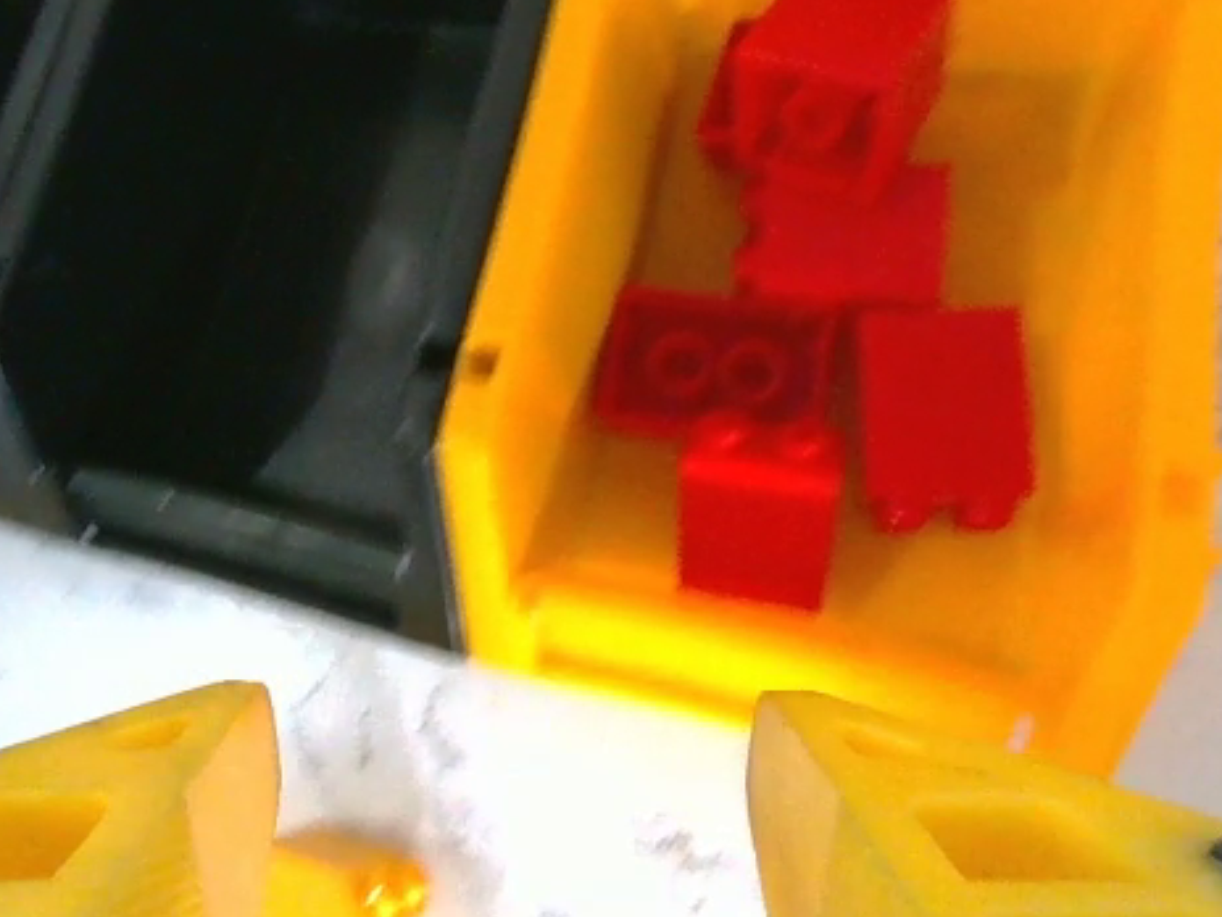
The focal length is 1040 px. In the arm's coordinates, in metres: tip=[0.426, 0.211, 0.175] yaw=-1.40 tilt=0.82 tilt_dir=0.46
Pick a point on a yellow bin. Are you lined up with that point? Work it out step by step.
Yellow bin: at (1181, 227)
Spot straight below the gripper: (698, 725)
Gap right in the picture ≈ 0.088 m
Gap up in the picture ≈ 0.076 m
Picture right, in the arm's axes = (cos(yaw), sin(yaw)) = (cos(-1.40), sin(-1.40)) = (0.170, -0.985)
Picture up, in the arm's axes = (-sin(yaw), cos(yaw)) = (0.985, 0.170)
Move = gap right × picture right + gap up × picture up = 0.088 × (0.170, -0.985) + 0.076 × (0.985, 0.170) = (0.090, -0.074) m
New position = tip + move = (0.426, 0.211) + (0.090, -0.074) = (0.516, 0.137) m
Distance to move = √(0.090² + (-0.074)²) = 0.117 m
Lined up (within 0.02 m)? 0.117 ≥ 0.02, so no
